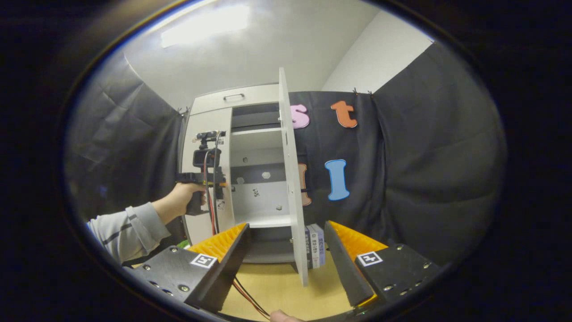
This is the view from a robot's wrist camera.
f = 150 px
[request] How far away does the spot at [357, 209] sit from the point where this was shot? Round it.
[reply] 89 centimeters.
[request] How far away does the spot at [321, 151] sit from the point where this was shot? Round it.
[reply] 95 centimeters.
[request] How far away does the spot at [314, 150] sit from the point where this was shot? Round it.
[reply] 95 centimeters.
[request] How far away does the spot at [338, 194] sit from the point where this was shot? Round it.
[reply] 91 centimeters.
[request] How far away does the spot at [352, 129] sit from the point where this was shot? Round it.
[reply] 96 centimeters.
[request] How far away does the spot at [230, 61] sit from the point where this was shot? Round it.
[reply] 120 centimeters.
